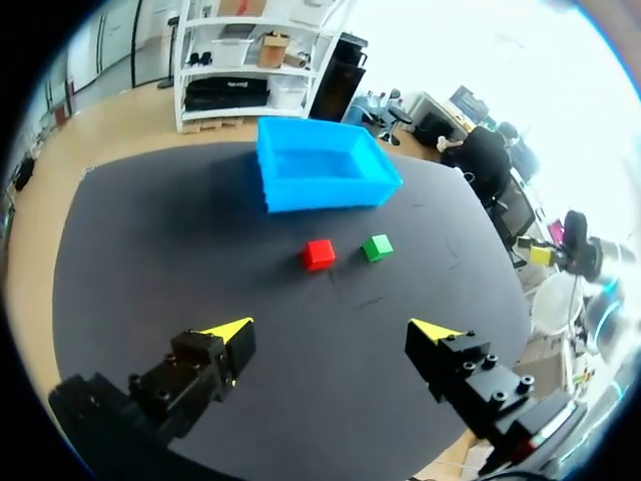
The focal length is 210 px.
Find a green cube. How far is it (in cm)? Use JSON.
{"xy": [378, 248], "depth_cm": 30.3}
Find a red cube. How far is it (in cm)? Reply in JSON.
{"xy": [318, 254], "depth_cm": 26.6}
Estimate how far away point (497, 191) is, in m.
1.299
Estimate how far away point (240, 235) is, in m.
0.269
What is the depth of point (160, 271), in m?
0.204
